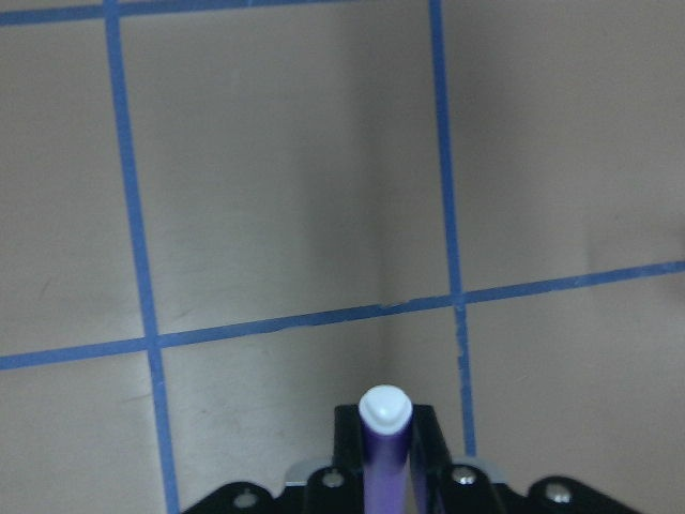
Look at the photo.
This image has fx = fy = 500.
How far away does the point at column 471, row 417 sit from the point where this was shot? Give it in mm.
Answer:
428 mm from the camera.
From where this photo was taken, how far away is the point at column 76, row 357? Give it in mm.
Answer:
Somewhere near 384 mm.
what depth is the point at column 204, row 200 at
Give it in mm.
Answer:
Roughly 384 mm.
Distance of the point at column 111, row 354 from the lens? Give it in mm.
Answer:
Around 387 mm.
I'd like the distance from the camera to the point at column 609, row 372. Give it in mm.
Answer:
Roughly 440 mm.
the depth at the point at column 351, row 78? Give it in mm.
Answer:
I'd say 388 mm.
